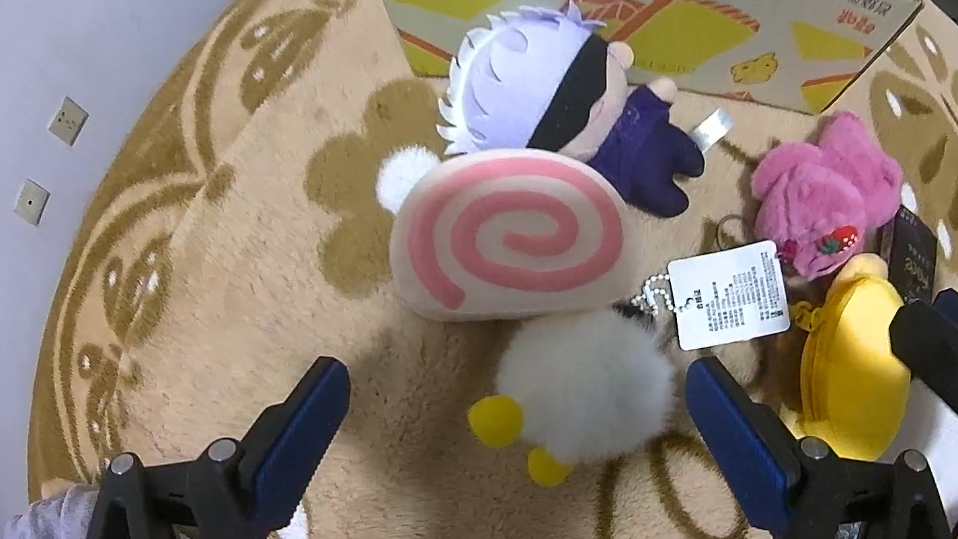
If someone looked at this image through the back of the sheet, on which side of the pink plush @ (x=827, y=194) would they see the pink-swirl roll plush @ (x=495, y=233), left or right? right
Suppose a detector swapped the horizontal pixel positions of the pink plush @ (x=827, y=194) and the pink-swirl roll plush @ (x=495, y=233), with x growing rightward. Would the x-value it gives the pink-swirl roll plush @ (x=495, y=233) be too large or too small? too large
